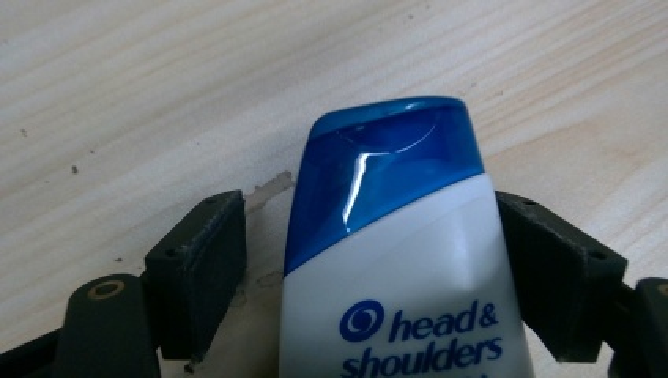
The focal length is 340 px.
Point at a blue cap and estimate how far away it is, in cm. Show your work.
Location: (386, 169)
Endpoints: (293, 200), (465, 112)
Span in pixels = √((465 - 293)² + (200 - 112)²) = 193 px
True span ≈ 4.6 cm
Depth = focal length · true span / span in pixels = 340 · 4.6 / 193 = 8.1 cm
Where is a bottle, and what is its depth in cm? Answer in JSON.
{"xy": [402, 260], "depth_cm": 7.1}
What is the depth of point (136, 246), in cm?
10.7
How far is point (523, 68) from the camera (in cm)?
11.6
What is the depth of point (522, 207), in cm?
8.1
